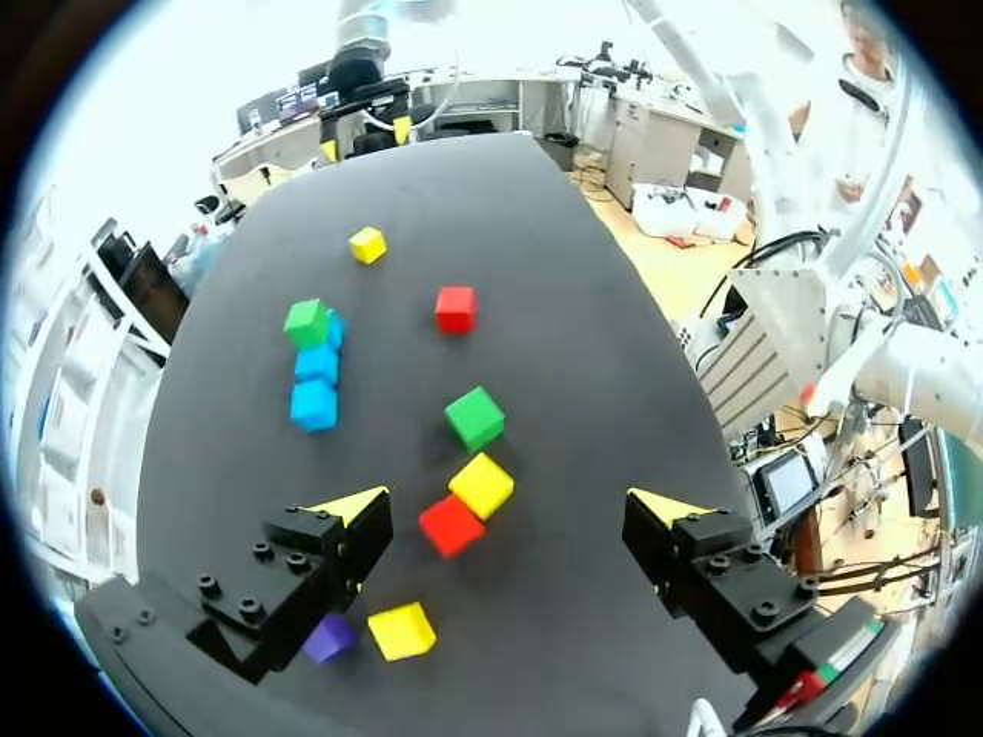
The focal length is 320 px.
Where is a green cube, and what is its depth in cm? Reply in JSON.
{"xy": [476, 415], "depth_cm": 22.3}
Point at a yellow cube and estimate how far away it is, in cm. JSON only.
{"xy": [479, 484], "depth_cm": 19.8}
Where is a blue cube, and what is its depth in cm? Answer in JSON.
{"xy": [315, 399], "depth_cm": 22.7}
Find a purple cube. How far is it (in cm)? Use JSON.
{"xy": [332, 625], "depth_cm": 14.6}
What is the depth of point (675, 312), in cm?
134.9
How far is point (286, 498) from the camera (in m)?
0.211
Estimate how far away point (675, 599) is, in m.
0.062
